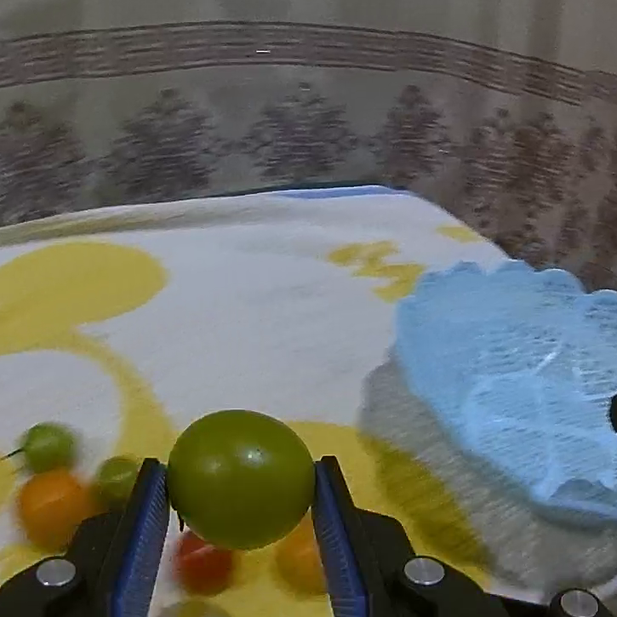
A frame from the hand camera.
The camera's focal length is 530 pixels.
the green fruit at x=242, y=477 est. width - 1.3 in.
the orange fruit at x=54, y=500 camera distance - 8.5 in.
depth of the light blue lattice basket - 12.7 in.
